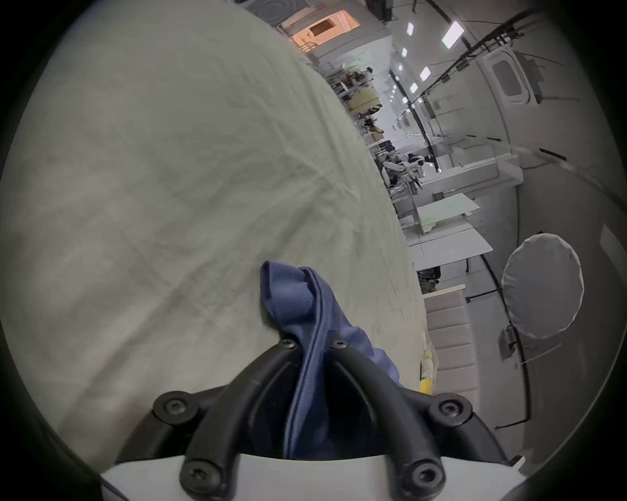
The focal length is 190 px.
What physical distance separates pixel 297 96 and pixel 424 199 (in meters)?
6.28

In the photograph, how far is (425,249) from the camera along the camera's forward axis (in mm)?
3146

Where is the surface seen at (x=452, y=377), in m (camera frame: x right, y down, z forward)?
(0.820, 0.753, 0.727)

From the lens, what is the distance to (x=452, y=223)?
336.5 centimetres

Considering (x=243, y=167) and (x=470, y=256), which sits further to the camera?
(x=470, y=256)

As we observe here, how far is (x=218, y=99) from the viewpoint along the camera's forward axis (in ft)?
0.33

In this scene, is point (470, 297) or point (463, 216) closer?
point (470, 297)

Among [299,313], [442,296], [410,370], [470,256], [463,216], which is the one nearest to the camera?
[299,313]

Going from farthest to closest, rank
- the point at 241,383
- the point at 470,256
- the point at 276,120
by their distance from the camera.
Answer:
the point at 470,256, the point at 276,120, the point at 241,383

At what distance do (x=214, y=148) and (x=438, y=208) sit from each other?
4.81 meters

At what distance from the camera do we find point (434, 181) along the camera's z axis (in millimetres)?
4833

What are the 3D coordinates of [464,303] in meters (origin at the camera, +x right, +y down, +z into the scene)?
(1.129, 0.391, 1.065)

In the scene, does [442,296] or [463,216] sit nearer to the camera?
[442,296]

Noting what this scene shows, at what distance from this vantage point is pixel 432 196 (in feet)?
16.64

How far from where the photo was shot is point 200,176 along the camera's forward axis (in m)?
0.09

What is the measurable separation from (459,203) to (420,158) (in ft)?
4.69

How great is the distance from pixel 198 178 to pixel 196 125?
41mm

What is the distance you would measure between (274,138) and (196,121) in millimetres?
78

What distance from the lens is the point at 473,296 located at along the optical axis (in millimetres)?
1366

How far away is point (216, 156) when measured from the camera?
0.313 ft

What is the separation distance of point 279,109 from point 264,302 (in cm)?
21.4

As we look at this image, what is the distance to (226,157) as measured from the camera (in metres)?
0.10

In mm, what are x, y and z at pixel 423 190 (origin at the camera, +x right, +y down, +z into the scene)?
(3485, -1930, 5092)
